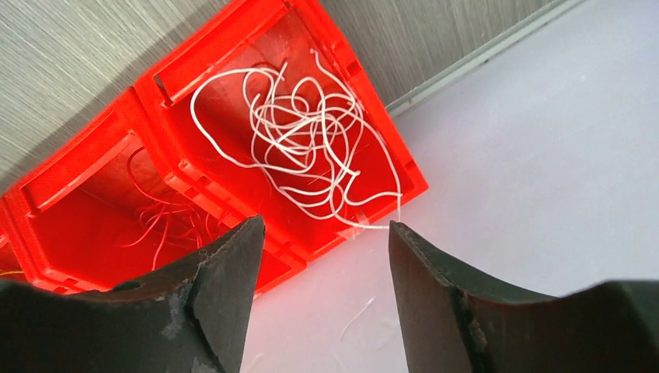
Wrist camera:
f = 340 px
Prompt: What's the range from the camera to the spot at pixel (x=293, y=342)? Roughly is fine.
Response: The spot at pixel (x=293, y=342) has a depth from the camera of 11 in.

Prompt: Which is closer to where the photo was taken from, the spot at pixel (x=612, y=99) or the spot at pixel (x=112, y=104)?
Response: Comparing the spot at pixel (x=612, y=99) with the spot at pixel (x=112, y=104), the nearer to the camera is the spot at pixel (x=112, y=104).

Prompt: What's the range from the camera to the spot at pixel (x=449, y=226)? Roughly is fine.
Response: The spot at pixel (x=449, y=226) appears at a camera distance of 10 in.

Prompt: depth from camera for the spot at pixel (x=635, y=192)
Roughly is fine.
Response: From the lens, the spot at pixel (x=635, y=192) is about 8 in away.

